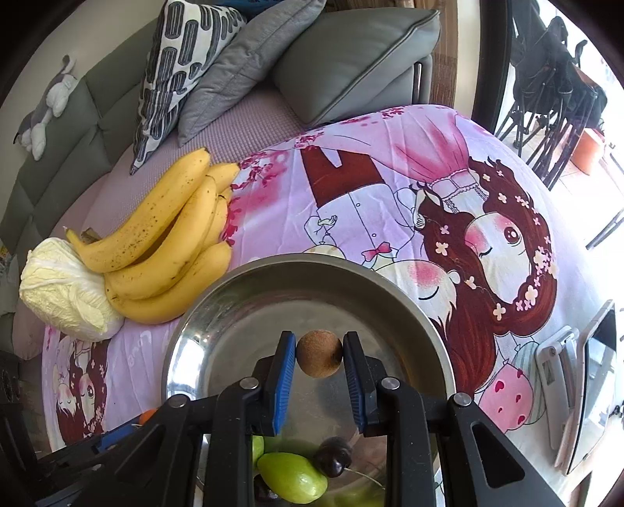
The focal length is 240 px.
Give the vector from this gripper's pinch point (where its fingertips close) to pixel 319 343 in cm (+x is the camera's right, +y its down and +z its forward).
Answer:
(0.0, -0.2, -1.1)

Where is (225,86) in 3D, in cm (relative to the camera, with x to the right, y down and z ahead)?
(-17.0, -35.3, 32.1)

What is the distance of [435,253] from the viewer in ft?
0.627

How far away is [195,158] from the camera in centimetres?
17.7

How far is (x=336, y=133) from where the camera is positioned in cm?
29.5

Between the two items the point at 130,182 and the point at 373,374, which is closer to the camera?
the point at 373,374

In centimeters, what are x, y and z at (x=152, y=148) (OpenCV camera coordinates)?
(-36.0, -28.0, 38.1)

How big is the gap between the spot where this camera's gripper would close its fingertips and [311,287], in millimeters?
72

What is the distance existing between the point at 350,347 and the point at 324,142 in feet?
0.932

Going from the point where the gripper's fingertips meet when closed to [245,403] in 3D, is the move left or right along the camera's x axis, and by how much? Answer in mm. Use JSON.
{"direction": "left", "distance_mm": 26}

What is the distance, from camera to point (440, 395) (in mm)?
128

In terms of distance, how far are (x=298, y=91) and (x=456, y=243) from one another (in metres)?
0.340

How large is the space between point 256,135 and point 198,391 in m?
0.384

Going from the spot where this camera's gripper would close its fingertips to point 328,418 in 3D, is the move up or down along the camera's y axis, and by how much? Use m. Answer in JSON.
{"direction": "down", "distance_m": 0.076}

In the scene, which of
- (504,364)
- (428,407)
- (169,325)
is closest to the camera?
(428,407)

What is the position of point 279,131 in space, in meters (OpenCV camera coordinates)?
(-0.063, -0.244, 0.350)

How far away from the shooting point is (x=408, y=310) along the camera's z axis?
0.151 m

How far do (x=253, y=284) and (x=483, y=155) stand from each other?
1.022ft

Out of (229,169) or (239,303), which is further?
(229,169)

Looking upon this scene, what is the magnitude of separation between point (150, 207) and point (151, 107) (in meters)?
0.339

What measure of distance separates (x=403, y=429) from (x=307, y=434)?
136mm

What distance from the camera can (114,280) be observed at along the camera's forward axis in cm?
18.8

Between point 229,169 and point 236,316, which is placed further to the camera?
point 229,169

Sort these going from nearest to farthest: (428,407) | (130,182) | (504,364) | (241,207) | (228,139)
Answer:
(428,407)
(504,364)
(241,207)
(228,139)
(130,182)

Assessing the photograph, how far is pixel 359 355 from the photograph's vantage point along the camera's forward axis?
9.9 centimetres

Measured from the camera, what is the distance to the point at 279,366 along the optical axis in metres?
0.092

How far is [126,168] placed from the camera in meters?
0.443
